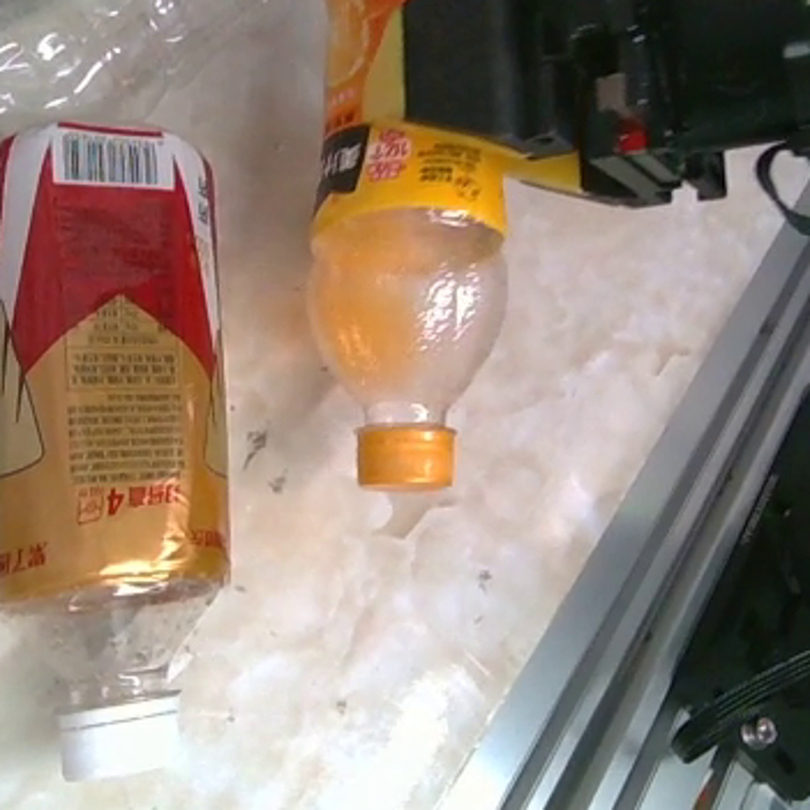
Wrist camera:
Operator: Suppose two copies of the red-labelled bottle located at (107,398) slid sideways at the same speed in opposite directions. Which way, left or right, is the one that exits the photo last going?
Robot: right
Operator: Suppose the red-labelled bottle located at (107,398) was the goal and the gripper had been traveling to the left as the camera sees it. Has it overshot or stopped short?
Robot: stopped short
